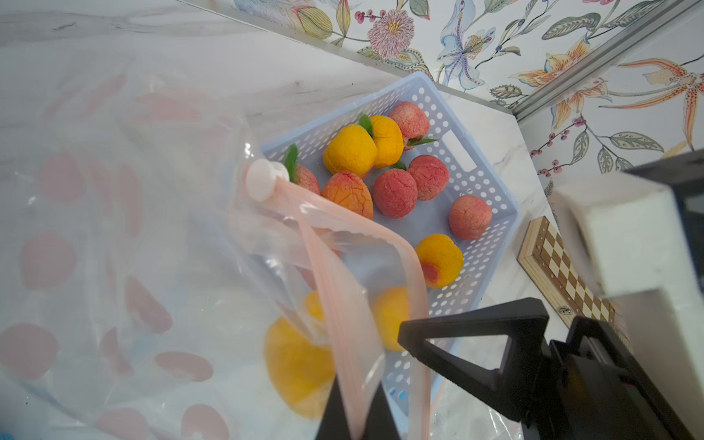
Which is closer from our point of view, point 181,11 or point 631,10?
point 181,11

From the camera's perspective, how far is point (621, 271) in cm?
7.2

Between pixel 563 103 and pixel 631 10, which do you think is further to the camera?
pixel 563 103

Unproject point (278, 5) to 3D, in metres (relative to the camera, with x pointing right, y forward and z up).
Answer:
(-0.106, 0.397, 0.293)

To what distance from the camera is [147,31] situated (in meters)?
0.304

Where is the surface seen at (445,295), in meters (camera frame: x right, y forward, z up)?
(0.116, 0.347, -0.087)

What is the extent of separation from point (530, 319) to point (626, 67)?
758 millimetres

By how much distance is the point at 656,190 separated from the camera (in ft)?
0.214

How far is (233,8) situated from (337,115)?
0.244 meters

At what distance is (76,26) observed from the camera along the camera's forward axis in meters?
0.272

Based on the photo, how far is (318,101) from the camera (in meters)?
0.394

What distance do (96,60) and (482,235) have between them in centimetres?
49.8

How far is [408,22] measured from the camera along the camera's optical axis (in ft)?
1.573

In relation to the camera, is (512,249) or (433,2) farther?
(512,249)

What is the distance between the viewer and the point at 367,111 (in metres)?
0.349

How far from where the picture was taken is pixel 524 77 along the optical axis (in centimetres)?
65.6

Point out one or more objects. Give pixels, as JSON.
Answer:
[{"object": "clear zip-top bag", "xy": [135, 248]}, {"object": "white slider", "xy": [264, 179]}]

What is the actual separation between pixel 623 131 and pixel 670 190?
750mm
